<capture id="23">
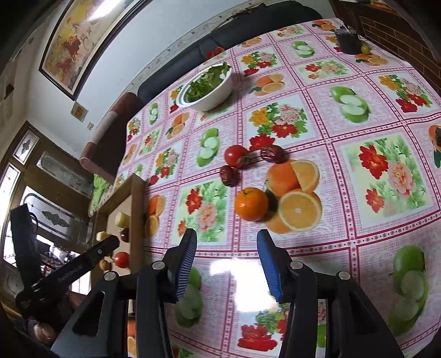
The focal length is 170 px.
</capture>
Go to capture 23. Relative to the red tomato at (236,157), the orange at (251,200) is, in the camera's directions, 0.012 meters right, 0.051 meters down and 0.044 meters back.
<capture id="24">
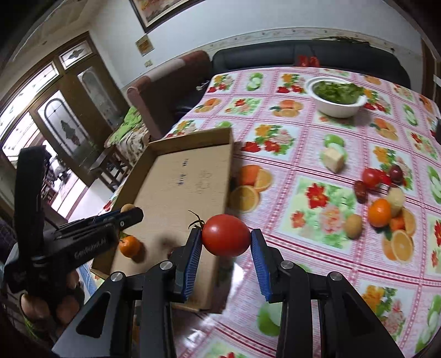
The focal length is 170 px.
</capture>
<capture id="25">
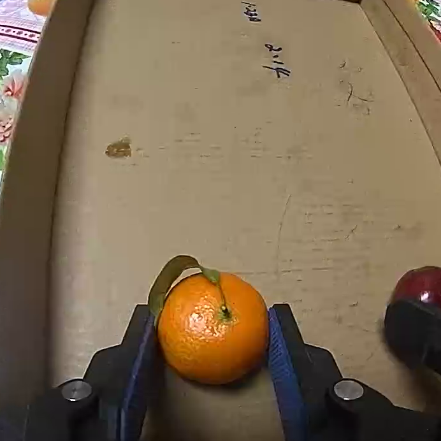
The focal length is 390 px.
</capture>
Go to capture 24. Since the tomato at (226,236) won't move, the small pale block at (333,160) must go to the left in the image to meet it.
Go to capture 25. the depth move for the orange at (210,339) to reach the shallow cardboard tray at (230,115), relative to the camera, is farther
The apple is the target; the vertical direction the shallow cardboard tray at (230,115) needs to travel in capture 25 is down.
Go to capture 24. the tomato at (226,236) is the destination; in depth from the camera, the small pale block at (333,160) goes closer
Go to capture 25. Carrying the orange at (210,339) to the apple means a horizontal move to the right in the frame.
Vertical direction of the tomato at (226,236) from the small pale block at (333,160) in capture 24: down
